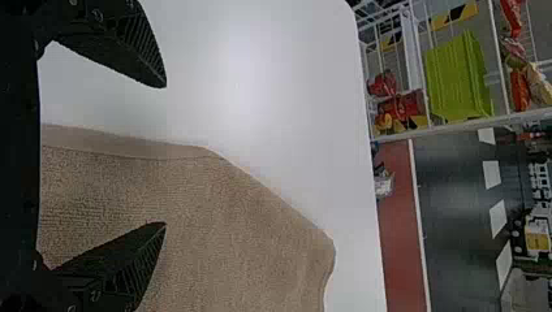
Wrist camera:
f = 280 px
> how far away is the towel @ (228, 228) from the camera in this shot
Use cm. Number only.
26.8
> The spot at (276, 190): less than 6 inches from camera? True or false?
False
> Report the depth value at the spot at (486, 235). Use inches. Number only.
187.8
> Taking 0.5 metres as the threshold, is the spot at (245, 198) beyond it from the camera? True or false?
False
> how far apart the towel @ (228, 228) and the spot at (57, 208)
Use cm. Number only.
13.5
